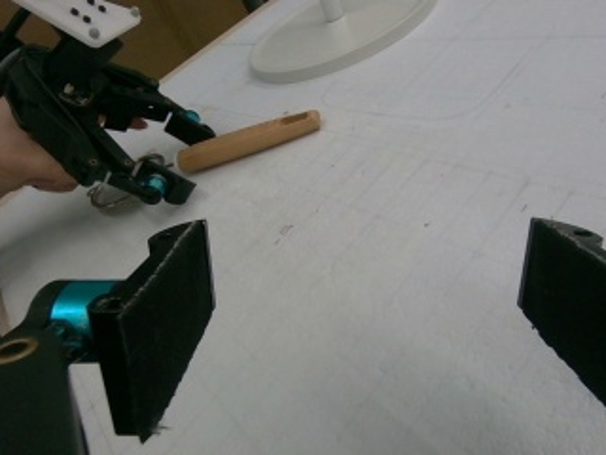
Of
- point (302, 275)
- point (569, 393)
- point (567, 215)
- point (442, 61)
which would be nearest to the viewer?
point (569, 393)

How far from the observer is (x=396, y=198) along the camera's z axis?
0.730ft

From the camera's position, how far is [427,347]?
6.19 inches

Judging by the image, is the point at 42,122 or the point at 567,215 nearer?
the point at 567,215

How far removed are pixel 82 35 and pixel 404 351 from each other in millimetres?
259

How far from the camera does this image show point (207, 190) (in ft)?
1.04

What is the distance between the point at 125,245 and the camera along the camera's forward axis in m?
0.31

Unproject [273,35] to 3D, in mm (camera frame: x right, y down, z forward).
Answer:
(-34, -228, 488)

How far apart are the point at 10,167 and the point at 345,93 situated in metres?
0.25

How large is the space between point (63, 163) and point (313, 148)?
16.7 centimetres

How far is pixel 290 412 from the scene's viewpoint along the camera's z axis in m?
0.16

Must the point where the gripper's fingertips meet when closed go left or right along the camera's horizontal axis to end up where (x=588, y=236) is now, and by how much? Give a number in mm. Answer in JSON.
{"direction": "right", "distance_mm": 45}

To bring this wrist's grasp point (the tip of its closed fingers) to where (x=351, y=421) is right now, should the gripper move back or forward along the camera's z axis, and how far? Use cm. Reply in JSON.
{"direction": "forward", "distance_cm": 3.9}

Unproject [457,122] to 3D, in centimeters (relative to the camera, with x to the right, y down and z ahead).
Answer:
(9.4, -6.4, 24.4)

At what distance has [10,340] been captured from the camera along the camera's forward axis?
63 millimetres

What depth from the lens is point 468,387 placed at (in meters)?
0.14

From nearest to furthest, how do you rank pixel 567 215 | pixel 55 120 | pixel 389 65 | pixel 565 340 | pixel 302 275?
pixel 565 340 → pixel 567 215 → pixel 302 275 → pixel 55 120 → pixel 389 65

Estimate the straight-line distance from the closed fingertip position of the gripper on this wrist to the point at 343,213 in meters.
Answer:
0.12

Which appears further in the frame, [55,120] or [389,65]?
[389,65]

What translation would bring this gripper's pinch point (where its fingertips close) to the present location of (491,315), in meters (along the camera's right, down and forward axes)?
(0.058, 0.027, 0.043)

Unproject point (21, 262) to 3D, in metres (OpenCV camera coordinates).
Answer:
(-0.245, 0.031, 0.369)

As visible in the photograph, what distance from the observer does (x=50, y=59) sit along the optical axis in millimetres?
267

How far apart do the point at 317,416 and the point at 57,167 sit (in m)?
0.26

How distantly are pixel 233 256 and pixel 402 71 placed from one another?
0.645ft

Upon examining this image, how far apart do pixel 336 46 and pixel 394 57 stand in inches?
2.64

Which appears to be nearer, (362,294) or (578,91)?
(362,294)

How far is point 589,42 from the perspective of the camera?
24.2 centimetres
